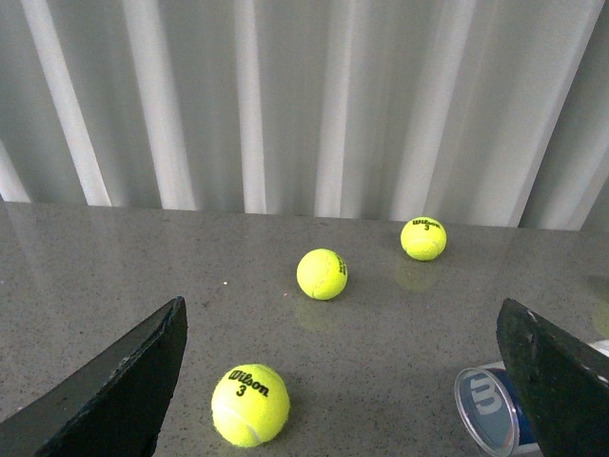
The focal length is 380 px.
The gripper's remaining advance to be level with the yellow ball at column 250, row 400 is 126 millimetres.
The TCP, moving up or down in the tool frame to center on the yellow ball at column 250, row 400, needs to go 208 millimetres down.
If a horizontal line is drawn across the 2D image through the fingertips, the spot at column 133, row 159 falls above it.
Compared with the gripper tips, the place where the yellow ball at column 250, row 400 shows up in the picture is lower.
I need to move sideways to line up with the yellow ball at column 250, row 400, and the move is 53 millimetres left.
